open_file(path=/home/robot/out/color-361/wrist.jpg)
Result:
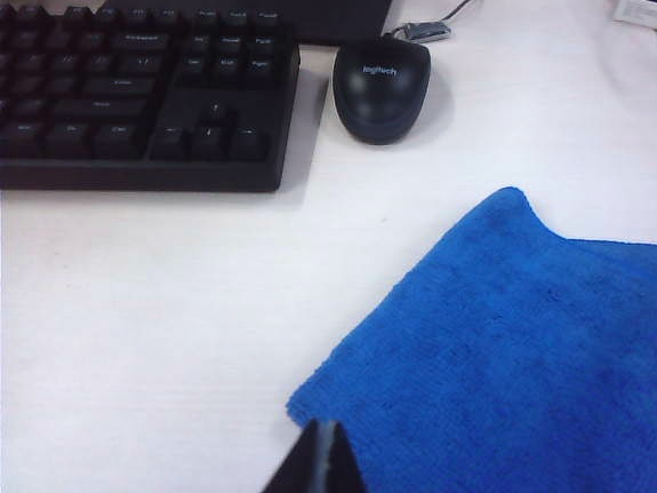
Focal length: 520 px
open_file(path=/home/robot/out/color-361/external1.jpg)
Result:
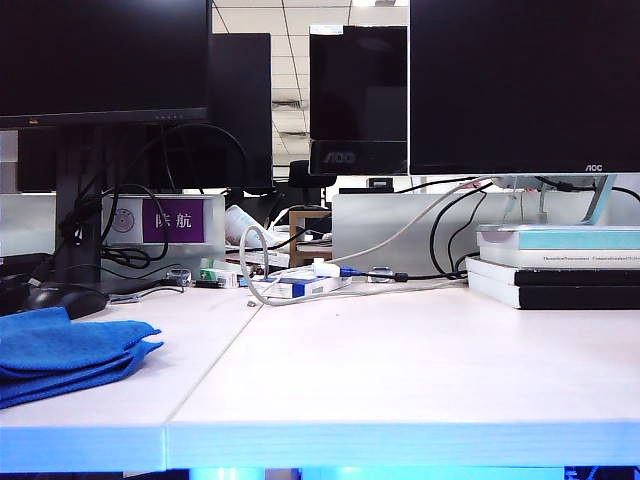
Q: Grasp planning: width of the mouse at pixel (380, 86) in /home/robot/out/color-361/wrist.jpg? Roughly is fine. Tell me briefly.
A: Maybe 6cm.
